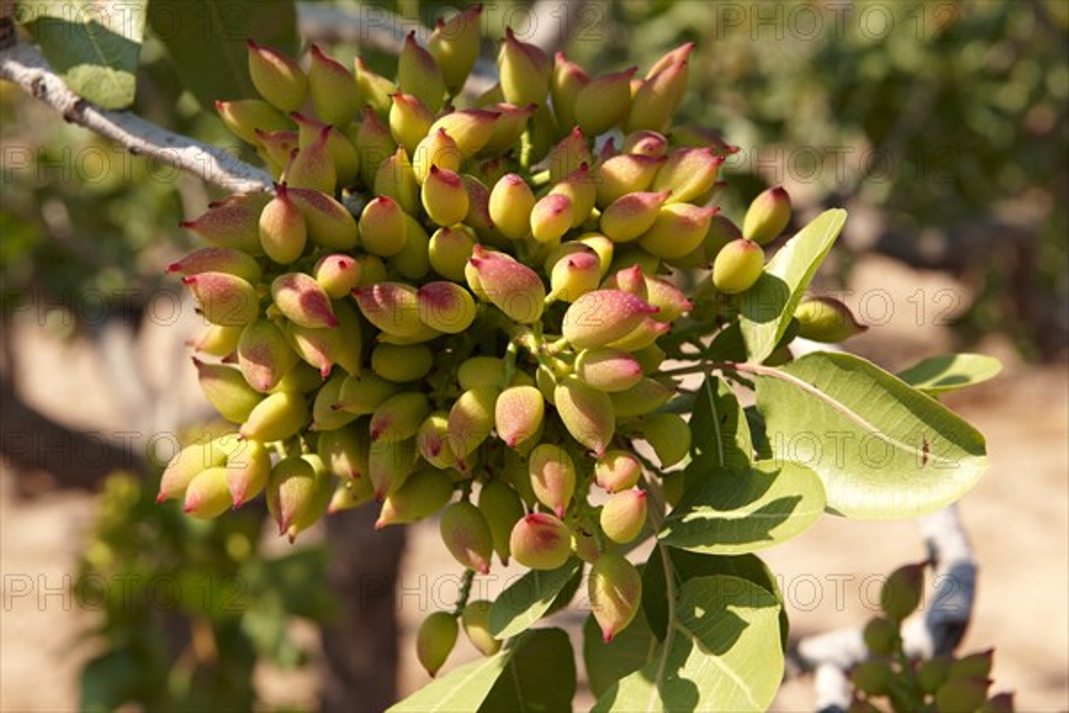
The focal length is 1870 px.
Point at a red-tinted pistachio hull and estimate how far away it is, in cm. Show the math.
Pixel: (603, 318)
Opposite edges: (563, 330), (649, 303)
Apparent size = sqrt((649 - 563)^2 + (330 - 303)^2) = 90 px
Actual size ≈ 2.2 cm
Distance from the camera = focal length * actual size / apparent size = 1870 * 2.2 / 90 = 45.7 cm
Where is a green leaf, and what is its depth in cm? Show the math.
Pixel: (868, 437)
Opposite edges: (747, 369), (971, 485)
Apparent size = sqrt((971 - 747)^2 + (485 - 369)^2) = 252 px
Actual size ≈ 6.6 cm
Distance from the camera = focal length * actual size / apparent size = 1870 * 6.6 / 252 = 49.0 cm
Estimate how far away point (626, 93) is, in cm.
54.2
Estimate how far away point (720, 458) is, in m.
0.501
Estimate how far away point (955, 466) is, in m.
0.477
